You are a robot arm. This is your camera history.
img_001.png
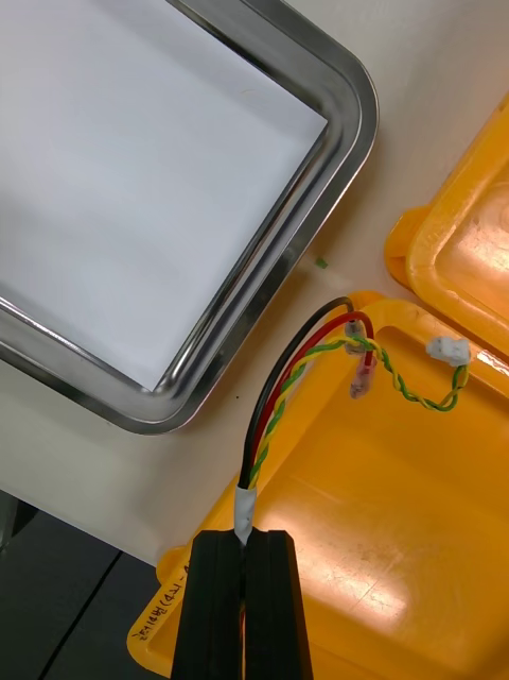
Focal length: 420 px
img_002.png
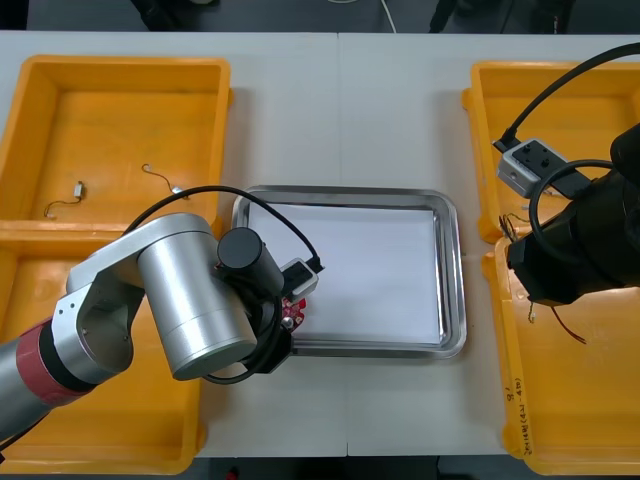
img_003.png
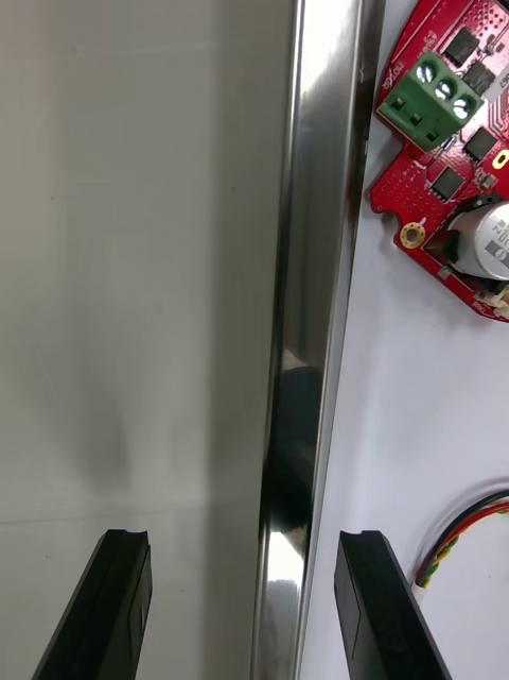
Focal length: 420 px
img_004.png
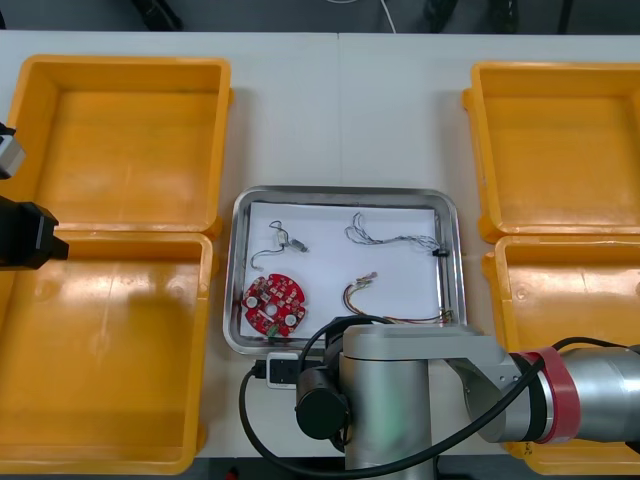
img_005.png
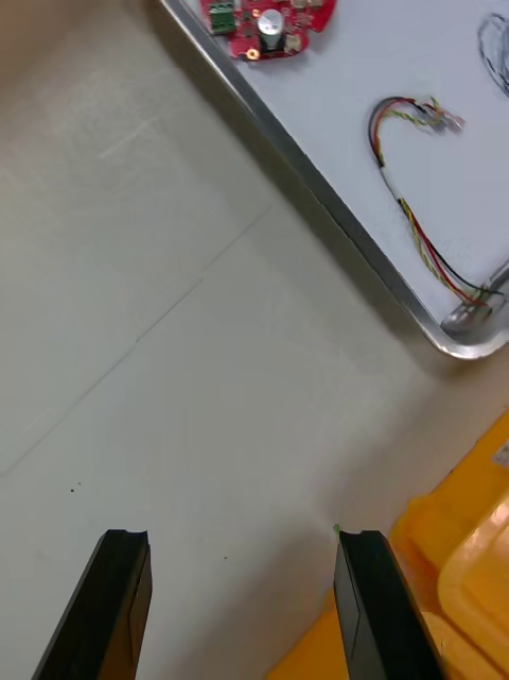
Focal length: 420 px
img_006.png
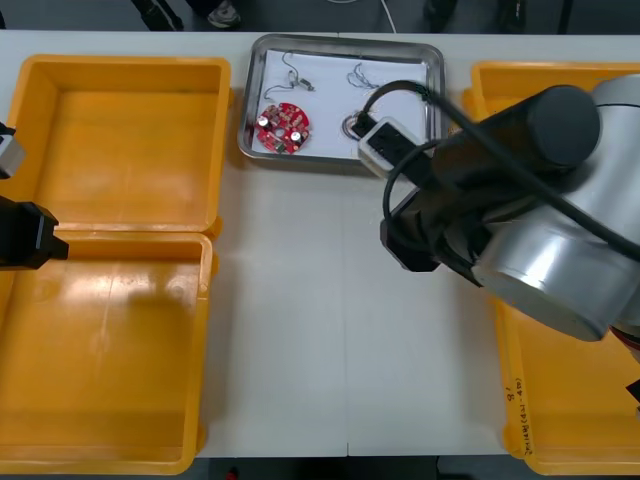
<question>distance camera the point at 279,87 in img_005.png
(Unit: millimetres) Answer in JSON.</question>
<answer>{"result_mm": 277}</answer>
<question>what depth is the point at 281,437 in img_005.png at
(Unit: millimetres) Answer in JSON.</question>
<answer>{"result_mm": 282}</answer>
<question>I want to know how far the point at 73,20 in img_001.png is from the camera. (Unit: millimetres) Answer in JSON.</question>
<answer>{"result_mm": 238}</answer>
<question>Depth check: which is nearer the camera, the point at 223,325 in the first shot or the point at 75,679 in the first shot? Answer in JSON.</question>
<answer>{"result": "point at 223,325 in the first shot"}</answer>
